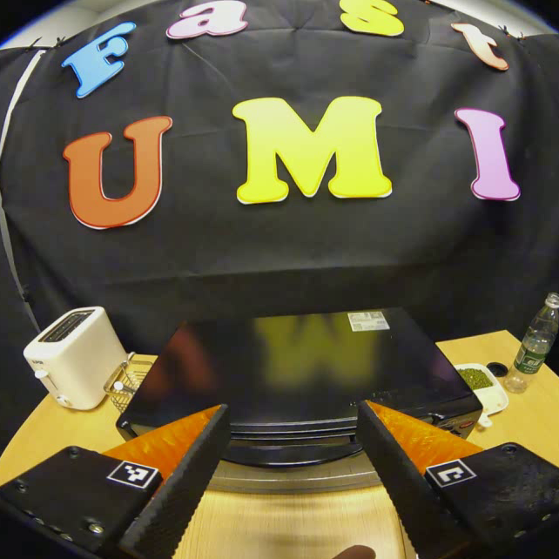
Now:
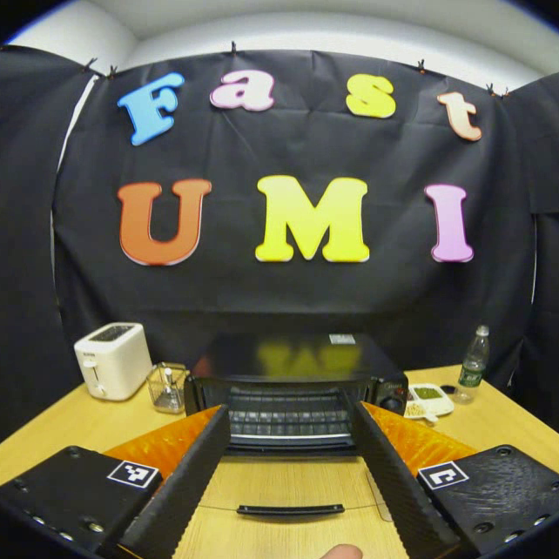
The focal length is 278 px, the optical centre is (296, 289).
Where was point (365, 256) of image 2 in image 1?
[386, 190]
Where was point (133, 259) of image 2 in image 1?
[88, 224]
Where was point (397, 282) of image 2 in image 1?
[430, 224]
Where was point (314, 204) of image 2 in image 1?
[312, 127]
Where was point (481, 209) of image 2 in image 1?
[522, 142]
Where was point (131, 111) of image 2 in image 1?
[76, 67]
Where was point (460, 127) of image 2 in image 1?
[483, 55]
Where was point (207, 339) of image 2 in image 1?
[187, 314]
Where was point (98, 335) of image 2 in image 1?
[52, 331]
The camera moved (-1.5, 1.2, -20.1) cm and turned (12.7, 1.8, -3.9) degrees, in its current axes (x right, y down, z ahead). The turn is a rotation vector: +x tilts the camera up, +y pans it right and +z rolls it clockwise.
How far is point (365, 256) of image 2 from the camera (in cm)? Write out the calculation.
In image 1: (386, 190)
Lens distortion: too large to triangulate
Depth by eye ≈ 79.7 cm
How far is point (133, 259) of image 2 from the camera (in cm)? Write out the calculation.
In image 1: (88, 224)
Lens distortion: too large to triangulate
Depth by eye ≈ 73.2 cm
